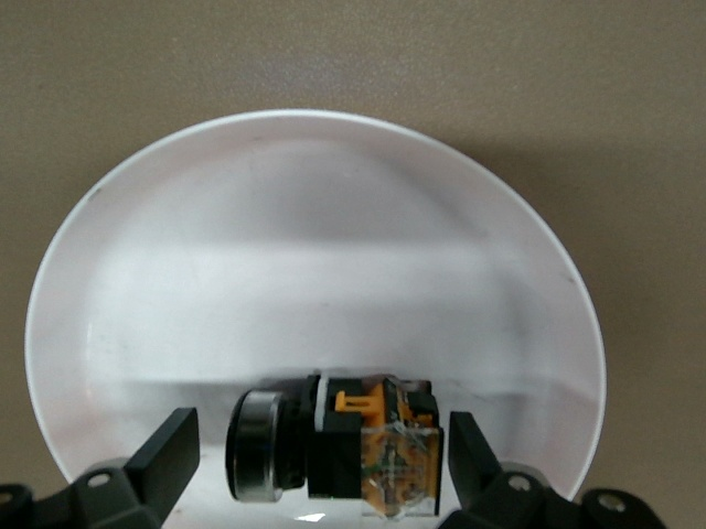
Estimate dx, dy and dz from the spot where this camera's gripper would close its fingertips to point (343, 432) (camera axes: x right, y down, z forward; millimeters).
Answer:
(7, -10, -37)

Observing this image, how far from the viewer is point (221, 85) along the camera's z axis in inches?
5.03

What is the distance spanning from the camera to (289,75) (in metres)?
0.126

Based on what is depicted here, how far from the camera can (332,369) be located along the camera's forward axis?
0.152 metres

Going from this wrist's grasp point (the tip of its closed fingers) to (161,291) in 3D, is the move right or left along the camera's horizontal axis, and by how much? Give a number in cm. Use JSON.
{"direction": "left", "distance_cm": 5.6}

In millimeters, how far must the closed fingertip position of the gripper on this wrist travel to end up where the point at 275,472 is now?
36

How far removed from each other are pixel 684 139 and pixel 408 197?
0.081 metres

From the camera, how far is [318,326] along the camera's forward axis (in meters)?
0.148

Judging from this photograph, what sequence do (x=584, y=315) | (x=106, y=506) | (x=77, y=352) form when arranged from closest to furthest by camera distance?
(x=106, y=506), (x=584, y=315), (x=77, y=352)

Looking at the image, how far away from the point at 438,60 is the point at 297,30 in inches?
1.63

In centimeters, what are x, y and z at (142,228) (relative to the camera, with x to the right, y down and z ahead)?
(-6.9, -1.2, 13.8)

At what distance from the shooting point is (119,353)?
154 mm

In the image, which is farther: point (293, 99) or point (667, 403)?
point (667, 403)

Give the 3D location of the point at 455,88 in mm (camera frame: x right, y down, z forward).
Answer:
(29, -52, 124)

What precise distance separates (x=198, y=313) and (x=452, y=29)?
0.396ft

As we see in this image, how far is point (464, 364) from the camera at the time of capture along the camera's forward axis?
148 millimetres

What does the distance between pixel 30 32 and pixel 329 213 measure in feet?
0.341

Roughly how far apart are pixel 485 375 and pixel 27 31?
181 millimetres

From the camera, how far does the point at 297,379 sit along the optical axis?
15.4 centimetres

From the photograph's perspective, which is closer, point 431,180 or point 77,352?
point 431,180

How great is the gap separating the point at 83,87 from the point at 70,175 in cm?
2.9

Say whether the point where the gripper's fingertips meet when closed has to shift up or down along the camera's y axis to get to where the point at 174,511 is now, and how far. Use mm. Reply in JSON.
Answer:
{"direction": "down", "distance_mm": 39}

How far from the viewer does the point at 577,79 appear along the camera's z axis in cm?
12.1

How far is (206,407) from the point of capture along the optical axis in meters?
0.160

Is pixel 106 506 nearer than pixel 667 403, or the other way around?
pixel 106 506

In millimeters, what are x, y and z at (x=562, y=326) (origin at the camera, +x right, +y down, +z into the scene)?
(64, 19, 131)

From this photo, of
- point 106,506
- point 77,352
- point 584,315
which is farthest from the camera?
point 77,352
